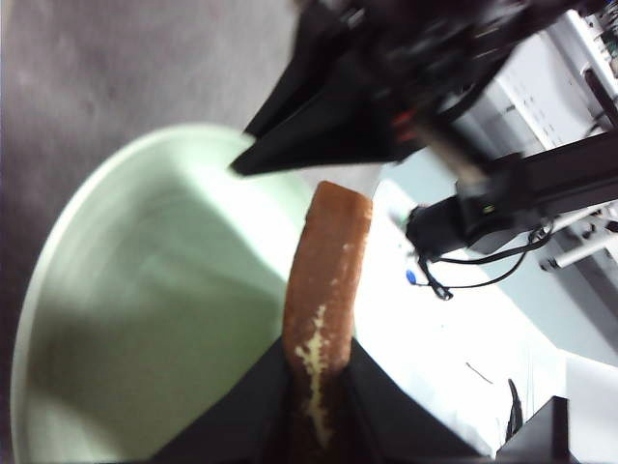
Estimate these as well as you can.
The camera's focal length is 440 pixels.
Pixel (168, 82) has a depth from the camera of thirty-seven centimetres.
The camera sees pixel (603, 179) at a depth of thirty-eight centimetres.
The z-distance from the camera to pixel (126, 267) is twenty-one centimetres.
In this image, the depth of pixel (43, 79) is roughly thirty-one centimetres.
